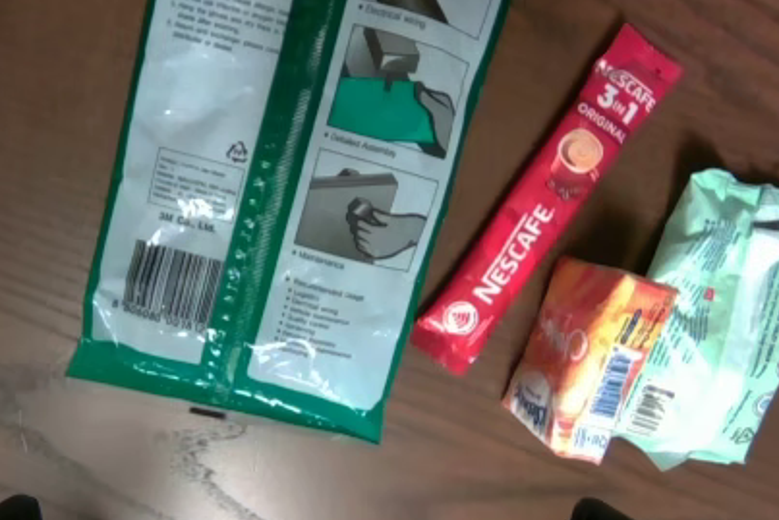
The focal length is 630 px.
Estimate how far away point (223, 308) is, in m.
0.26
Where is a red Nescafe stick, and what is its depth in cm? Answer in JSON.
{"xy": [634, 74], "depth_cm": 25.2}
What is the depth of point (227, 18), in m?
0.23
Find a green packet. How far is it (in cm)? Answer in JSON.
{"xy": [314, 60], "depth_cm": 23.7}
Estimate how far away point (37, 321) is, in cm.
27.1
